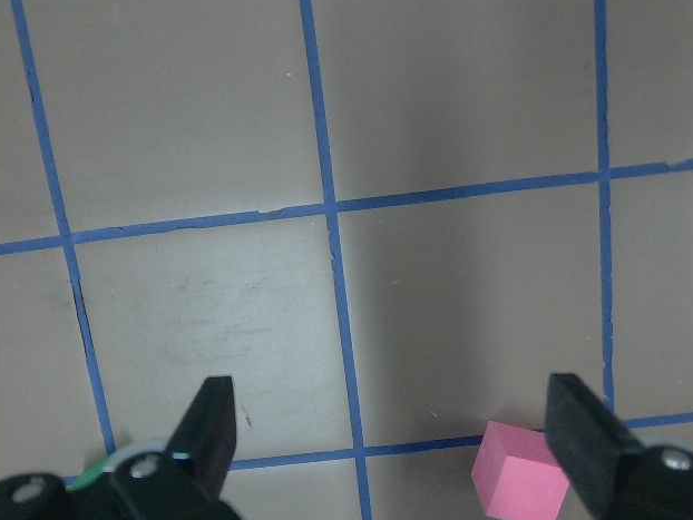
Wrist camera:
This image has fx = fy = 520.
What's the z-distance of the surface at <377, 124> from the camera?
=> ~44.2 cm
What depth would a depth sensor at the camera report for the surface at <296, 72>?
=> ~43.6 cm
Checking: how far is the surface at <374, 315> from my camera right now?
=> ~47.4 cm
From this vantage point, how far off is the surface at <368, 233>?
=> ~46.0 cm
